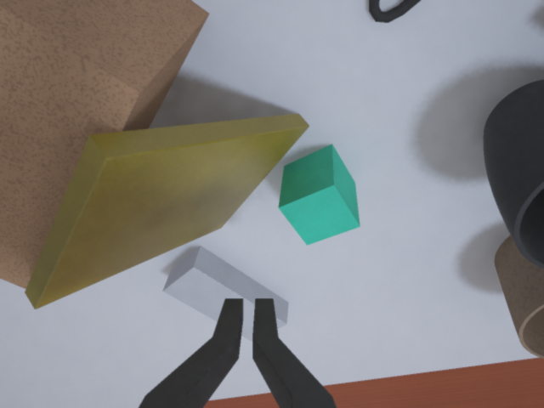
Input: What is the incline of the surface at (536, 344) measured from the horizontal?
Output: 87°
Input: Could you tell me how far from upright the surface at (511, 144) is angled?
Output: 5°
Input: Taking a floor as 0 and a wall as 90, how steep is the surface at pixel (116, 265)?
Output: 55°
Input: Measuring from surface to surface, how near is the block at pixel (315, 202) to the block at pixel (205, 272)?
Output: 0.08 meters
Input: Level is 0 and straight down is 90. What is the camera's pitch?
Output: 50°
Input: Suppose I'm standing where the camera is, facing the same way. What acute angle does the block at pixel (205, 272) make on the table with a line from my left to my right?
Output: 42°
